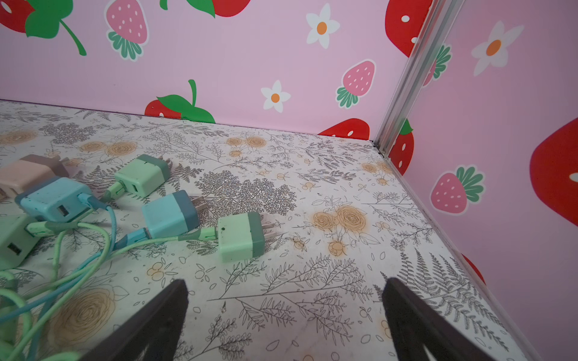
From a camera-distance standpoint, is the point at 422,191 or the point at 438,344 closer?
the point at 438,344

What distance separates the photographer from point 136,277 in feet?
0.604

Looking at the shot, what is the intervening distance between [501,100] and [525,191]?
0.114 meters

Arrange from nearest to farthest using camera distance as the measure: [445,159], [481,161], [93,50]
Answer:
[481,161] < [445,159] < [93,50]

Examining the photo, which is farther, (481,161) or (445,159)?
(445,159)

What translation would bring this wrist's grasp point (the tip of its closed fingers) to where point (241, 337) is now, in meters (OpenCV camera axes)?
(-0.034, 0.072, 0.068)

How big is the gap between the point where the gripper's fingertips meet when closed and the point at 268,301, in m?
0.108

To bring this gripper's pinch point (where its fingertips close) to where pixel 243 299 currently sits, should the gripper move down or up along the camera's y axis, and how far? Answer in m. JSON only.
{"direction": "down", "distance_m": 0.055}

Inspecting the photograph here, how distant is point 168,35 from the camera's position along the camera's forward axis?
0.371 m

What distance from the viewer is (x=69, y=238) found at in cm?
20.3

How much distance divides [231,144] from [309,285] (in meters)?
0.263

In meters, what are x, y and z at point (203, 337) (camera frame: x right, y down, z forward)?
(-0.065, 0.119, 0.159)

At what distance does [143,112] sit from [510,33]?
635 millimetres

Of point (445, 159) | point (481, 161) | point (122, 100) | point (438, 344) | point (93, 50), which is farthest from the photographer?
point (122, 100)

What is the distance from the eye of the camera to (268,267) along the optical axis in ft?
0.686

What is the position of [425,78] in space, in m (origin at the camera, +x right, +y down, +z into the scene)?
(0.279, -0.182, 0.402)

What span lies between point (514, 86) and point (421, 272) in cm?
25.0

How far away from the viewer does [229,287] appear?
190mm

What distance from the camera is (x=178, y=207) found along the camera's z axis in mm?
216

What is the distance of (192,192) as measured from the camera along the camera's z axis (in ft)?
0.894

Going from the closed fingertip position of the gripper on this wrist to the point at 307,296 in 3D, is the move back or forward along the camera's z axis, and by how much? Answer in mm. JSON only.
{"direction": "forward", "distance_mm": 99}

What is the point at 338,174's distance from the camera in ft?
1.154

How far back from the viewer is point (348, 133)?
19.77 inches

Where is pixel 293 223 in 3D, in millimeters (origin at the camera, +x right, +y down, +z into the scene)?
(11, 57, 256)

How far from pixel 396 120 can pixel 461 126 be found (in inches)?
5.76

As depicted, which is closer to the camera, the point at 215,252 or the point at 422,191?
the point at 215,252

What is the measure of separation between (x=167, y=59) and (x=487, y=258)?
606 millimetres
